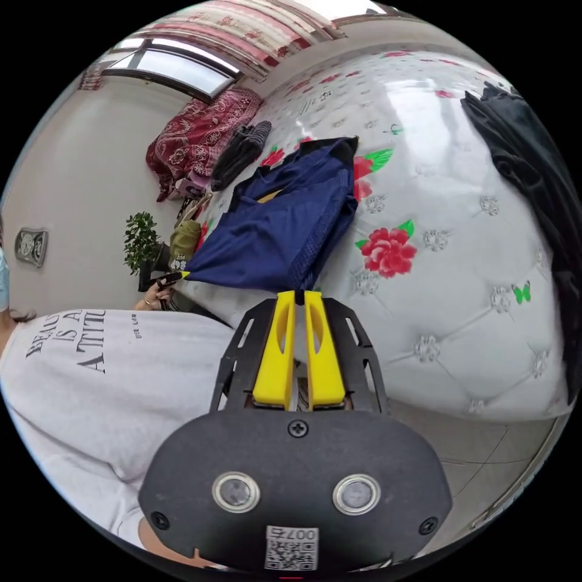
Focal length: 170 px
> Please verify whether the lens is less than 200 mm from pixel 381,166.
no
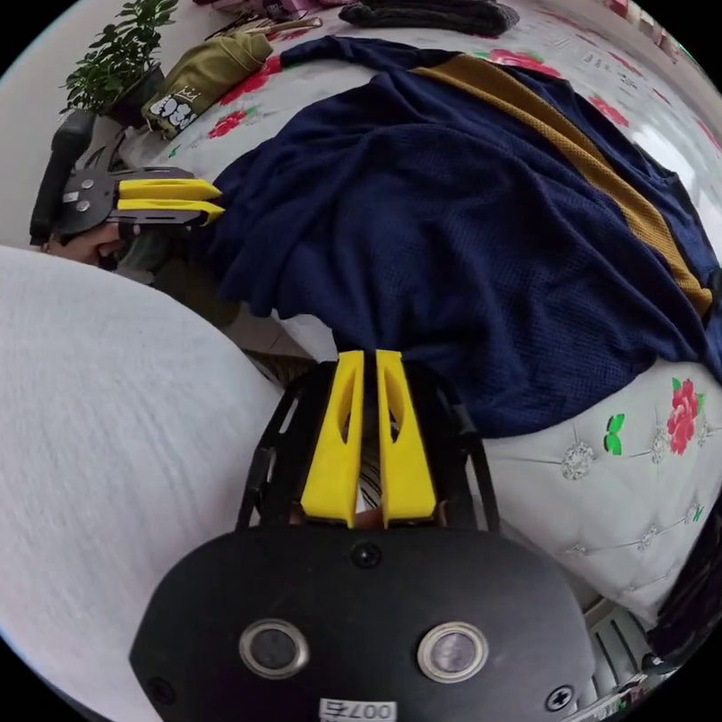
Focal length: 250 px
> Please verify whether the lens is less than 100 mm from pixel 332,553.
yes
